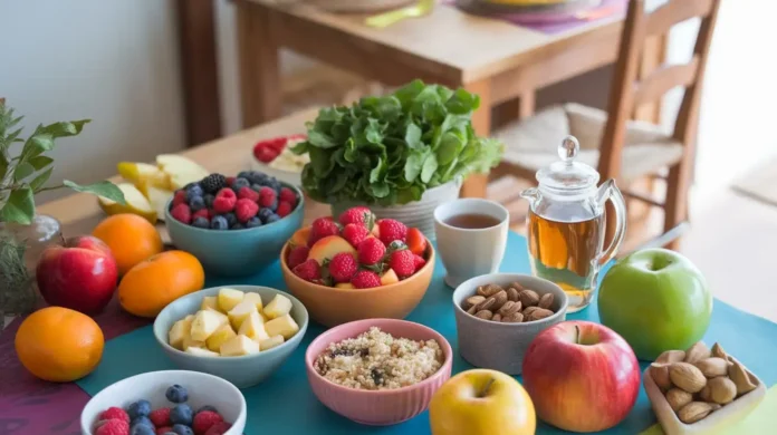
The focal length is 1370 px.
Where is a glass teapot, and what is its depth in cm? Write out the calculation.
Location: (572, 225)
Endpoints: (569, 136), (574, 310)
Span in the image = sqrt((574 - 569)^2 + (310 - 136)^2) = 174 px
Physical span: about 15.7 cm
Depth = focal length * physical span / span in the image = 1370 * 15.7 / 174 = 123.6 cm
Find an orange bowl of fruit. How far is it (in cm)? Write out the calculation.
Location: (357, 268)
Endpoints: (280, 268), (433, 267)
Span in the image = sqrt((433 - 280)^2 + (268 - 267)^2) = 153 px
Physical span: about 13.4 cm
Depth = focal length * physical span / span in the image = 1370 * 13.4 / 153 = 120.0 cm
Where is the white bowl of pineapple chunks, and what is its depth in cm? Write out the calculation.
Location: (232, 331)
Endpoints: (154, 335), (306, 328)
Span in the image = sqrt((306 - 154)^2 + (335 - 328)^2) = 152 px
Physical span: about 12.8 cm
Depth = focal length * physical span / span in the image = 1370 * 12.8 / 152 = 115.4 cm
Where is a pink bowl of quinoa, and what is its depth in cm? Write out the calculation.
Location: (377, 369)
Endpoints: (307, 374), (451, 365)
Span in the image = sqrt((451 - 307)^2 + (374 - 365)^2) = 144 px
Physical span: about 11.7 cm
Depth = focal length * physical span / span in the image = 1370 * 11.7 / 144 = 111.3 cm
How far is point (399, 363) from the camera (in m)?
1.108
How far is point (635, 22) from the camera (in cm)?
183.6
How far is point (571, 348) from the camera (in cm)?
108.3
